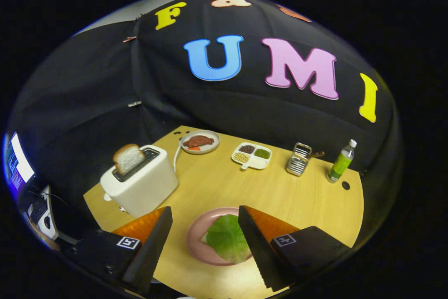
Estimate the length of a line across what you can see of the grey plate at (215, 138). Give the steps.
Physical size ~ 20.5 cm
Edge pixels: (179, 142), (219, 142)
Size in the image = 219 - 179 = 40 px
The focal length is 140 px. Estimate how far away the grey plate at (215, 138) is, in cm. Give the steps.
Depth = focal length * physical size / size in the image = 140 * 20.5 / 40 = 71.8 cm
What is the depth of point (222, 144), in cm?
67.3
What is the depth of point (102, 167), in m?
0.774
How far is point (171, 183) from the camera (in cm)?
42.3
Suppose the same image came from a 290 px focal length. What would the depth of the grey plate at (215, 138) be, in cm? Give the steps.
Depth = focal length * physical size / size in the image = 290 * 20.5 / 40 = 148.6 cm
